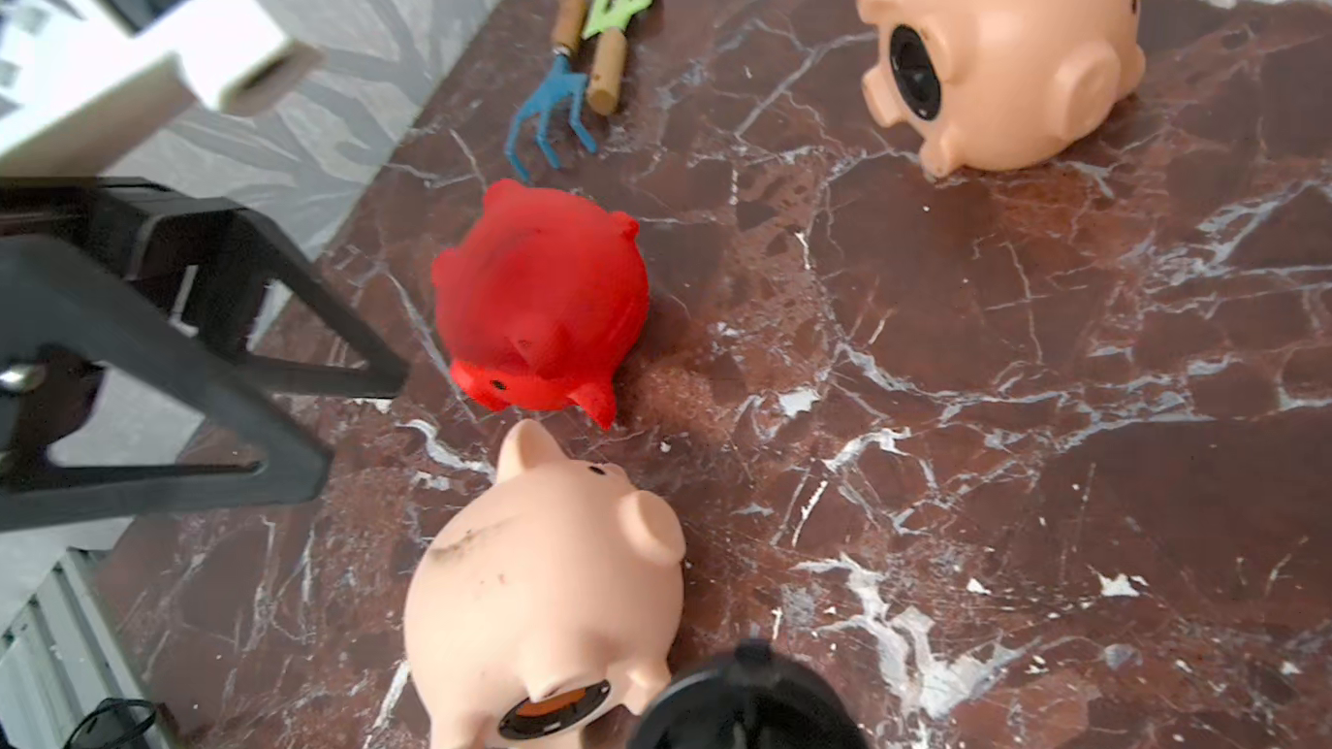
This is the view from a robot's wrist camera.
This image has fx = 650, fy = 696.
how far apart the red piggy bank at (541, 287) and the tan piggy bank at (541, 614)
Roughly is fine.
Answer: Roughly 15 centimetres in a straight line.
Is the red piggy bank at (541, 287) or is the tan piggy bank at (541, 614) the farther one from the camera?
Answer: Probably the red piggy bank.
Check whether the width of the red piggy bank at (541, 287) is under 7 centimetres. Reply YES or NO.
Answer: NO
